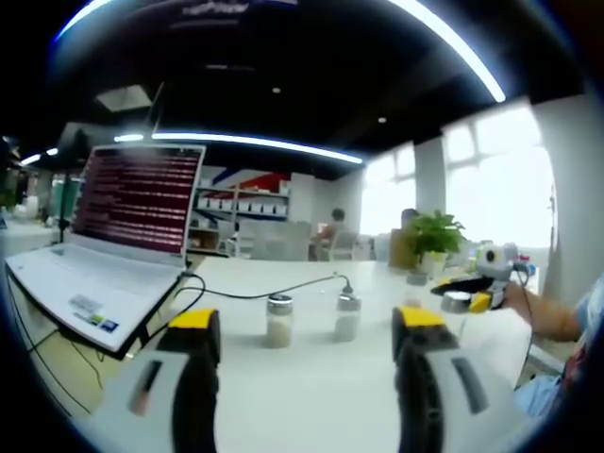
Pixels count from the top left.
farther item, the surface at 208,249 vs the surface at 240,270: surface at 208,249
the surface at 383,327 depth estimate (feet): 1.3
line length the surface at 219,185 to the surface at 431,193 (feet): 15.9
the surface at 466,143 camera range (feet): 6.4
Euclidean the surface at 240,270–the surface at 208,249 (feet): 14.2
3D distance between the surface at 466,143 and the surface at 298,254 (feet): 9.0
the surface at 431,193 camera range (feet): 8.5
